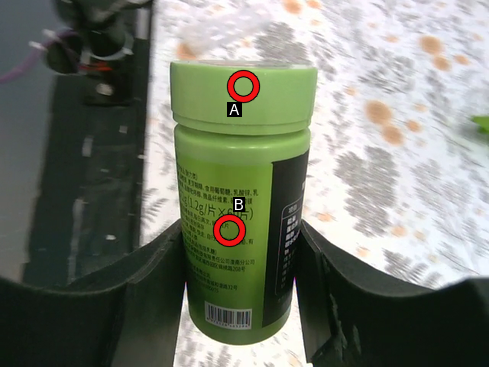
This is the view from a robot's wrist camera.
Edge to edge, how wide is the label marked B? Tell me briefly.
Somewhere near 42 millimetres.
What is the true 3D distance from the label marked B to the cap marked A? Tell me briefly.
I get 47 millimetres.
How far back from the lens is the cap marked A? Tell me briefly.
The camera is 82 millimetres from the cap marked A.
